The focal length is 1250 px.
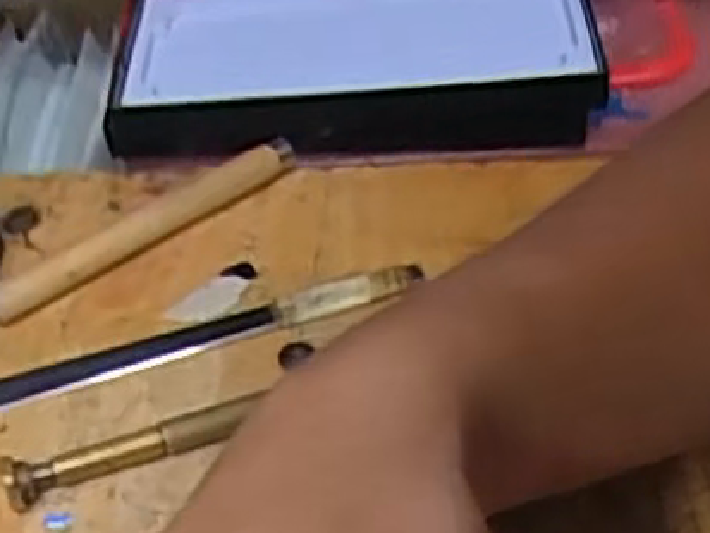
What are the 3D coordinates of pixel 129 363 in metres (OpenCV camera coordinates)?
(-0.062, 0.027, 0.349)

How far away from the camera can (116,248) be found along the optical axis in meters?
0.38

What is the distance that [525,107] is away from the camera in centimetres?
42.4

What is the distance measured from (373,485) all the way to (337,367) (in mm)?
32

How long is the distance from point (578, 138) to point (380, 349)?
0.735 ft

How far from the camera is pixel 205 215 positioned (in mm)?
387

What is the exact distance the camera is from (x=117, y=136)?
43.9 centimetres

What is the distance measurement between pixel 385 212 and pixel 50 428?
120 millimetres

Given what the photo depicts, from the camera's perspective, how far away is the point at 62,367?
0.35m

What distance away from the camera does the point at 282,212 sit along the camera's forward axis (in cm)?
39.0

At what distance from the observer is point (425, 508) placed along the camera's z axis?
0.20m

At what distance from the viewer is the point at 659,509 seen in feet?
1.00

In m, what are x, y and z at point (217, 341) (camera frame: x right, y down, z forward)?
(-0.039, 0.021, 0.353)

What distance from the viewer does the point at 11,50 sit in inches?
23.72

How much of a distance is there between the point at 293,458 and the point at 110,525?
4.87 inches

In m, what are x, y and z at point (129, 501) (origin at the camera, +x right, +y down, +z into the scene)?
(-0.057, 0.060, 0.318)

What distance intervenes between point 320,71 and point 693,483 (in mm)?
243
